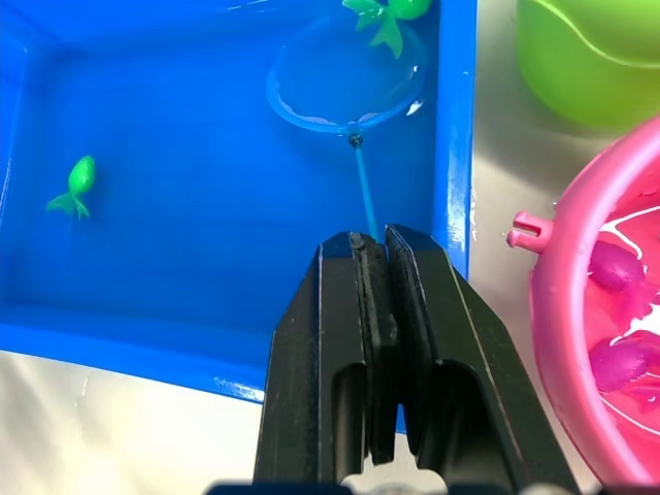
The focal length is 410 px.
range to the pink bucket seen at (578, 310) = 93 millimetres
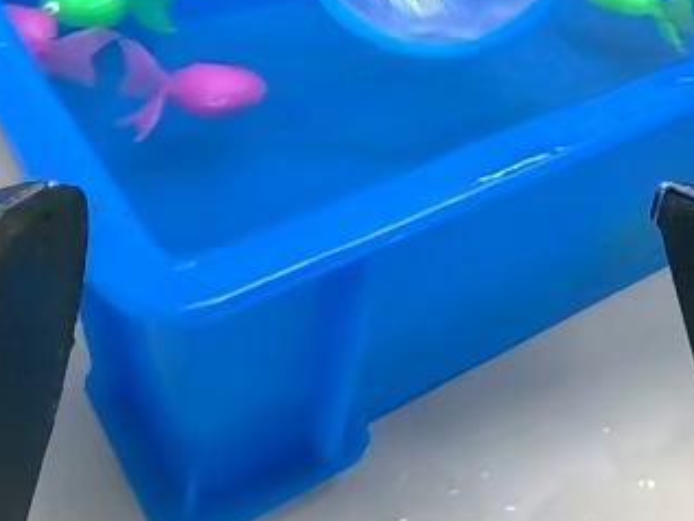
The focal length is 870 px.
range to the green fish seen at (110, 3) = 238 millimetres
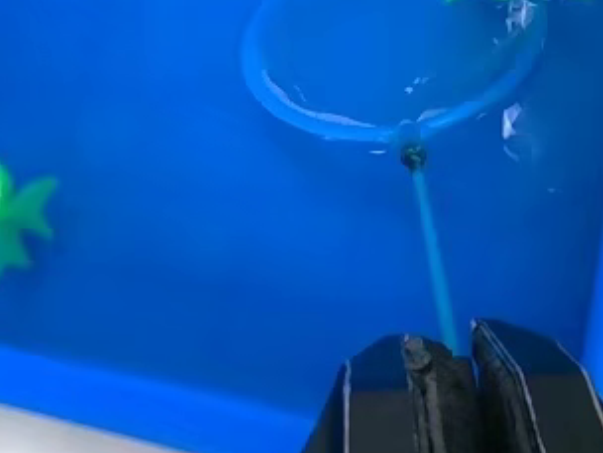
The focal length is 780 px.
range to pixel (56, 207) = 231 millimetres
